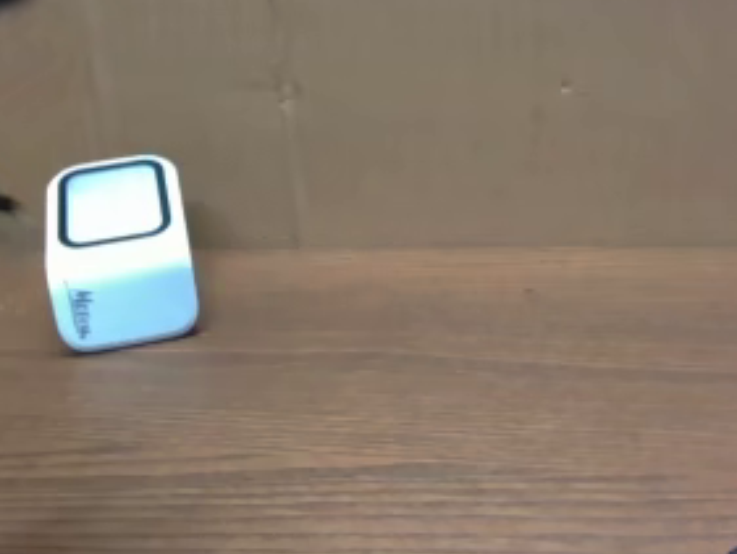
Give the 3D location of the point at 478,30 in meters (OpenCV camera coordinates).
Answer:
(0.071, -0.162, 0.567)

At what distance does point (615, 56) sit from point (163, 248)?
31.4cm

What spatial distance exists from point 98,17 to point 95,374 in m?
0.27

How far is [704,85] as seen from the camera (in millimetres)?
560

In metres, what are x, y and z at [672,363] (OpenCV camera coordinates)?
(0.163, 0.047, 0.473)

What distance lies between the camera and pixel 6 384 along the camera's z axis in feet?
1.63

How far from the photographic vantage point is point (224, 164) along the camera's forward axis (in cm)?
64.0

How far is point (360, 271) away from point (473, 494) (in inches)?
9.79

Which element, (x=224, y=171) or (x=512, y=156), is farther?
(x=224, y=171)

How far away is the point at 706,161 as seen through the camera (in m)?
0.58

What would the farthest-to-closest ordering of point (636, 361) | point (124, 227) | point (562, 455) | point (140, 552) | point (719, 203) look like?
point (719, 203) → point (124, 227) → point (636, 361) → point (562, 455) → point (140, 552)

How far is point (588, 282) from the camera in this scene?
22.41 inches

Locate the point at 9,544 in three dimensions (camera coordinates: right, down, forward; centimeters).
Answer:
(-16.2, 12.1, 37.1)

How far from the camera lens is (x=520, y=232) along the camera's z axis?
62.5 centimetres

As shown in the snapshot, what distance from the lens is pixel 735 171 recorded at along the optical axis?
22.85 inches

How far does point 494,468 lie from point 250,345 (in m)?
0.18

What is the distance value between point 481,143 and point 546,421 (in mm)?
235

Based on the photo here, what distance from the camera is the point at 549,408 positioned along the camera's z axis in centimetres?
44.4

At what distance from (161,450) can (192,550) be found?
0.260ft

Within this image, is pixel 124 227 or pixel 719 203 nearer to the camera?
pixel 124 227

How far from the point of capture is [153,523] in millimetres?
381

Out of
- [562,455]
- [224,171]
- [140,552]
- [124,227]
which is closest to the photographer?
[140,552]

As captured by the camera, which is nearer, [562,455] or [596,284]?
[562,455]
